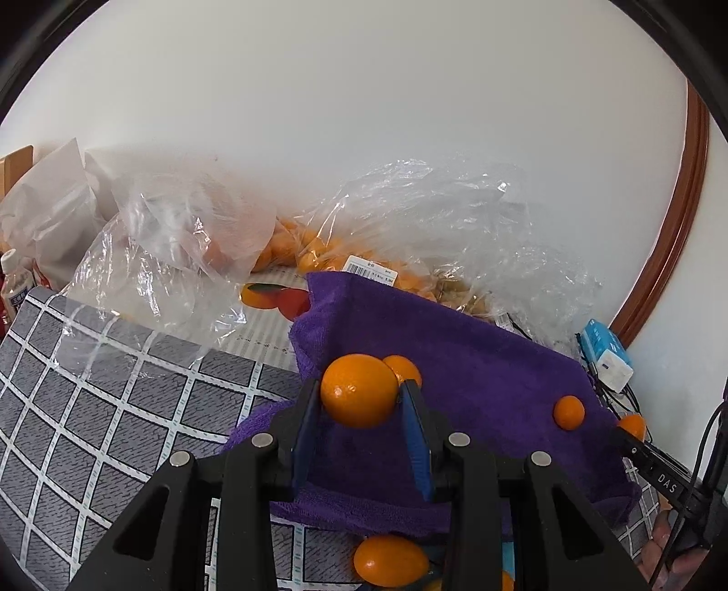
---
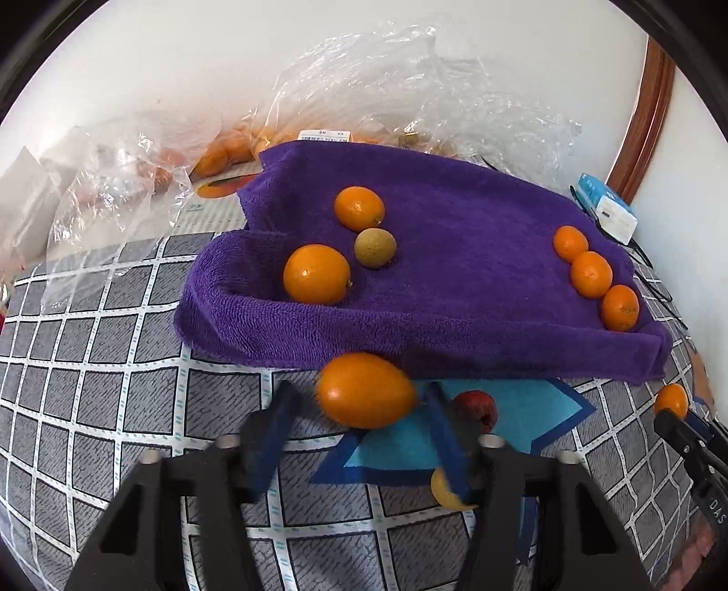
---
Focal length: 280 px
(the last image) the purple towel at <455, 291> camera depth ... 0.168 metres
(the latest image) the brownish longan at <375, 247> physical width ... 0.024 metres
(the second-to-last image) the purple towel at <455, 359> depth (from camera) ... 0.265 metres
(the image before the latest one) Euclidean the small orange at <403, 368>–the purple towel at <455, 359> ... 0.096 metres
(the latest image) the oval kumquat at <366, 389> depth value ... 0.101 metres
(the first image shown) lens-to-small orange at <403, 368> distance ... 0.195 metres
